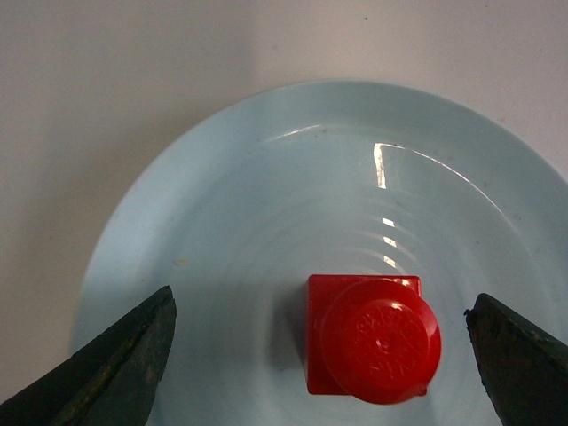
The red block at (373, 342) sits 1.1 inches from the gripper's fingertips.
